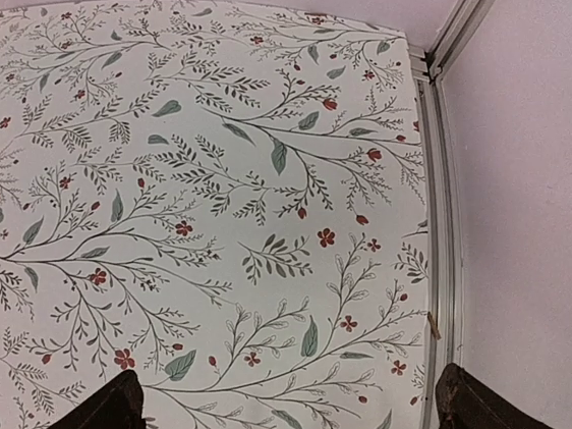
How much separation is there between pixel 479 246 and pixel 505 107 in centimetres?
14.5

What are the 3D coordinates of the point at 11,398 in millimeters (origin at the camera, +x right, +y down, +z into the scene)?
(-256, 172, 221)

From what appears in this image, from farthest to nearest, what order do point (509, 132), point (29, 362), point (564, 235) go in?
1. point (509, 132)
2. point (29, 362)
3. point (564, 235)

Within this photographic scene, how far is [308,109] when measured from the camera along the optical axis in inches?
14.10

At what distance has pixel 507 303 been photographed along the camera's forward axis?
0.830ft

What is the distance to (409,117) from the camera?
0.372 meters

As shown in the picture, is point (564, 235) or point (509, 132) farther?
point (509, 132)

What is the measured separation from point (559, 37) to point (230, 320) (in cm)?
38.3

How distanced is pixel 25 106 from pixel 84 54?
10.0cm

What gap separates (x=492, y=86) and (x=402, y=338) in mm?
283

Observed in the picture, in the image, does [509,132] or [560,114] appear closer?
[560,114]

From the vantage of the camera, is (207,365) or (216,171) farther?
(216,171)

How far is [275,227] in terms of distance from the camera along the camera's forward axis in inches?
12.17

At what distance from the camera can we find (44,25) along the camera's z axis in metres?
0.375

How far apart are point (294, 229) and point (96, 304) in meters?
0.191

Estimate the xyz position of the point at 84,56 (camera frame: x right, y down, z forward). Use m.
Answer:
(-0.254, -0.199, 0.357)

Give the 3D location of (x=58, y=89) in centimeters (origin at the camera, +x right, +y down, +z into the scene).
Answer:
(-27.4, -15.0, 33.7)

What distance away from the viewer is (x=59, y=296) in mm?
264

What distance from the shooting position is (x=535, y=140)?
9.71 inches

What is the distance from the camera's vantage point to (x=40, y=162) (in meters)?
0.304

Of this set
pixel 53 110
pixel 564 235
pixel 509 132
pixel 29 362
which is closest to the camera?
pixel 564 235

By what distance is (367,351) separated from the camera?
279 mm

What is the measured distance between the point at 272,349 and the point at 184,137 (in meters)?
0.216
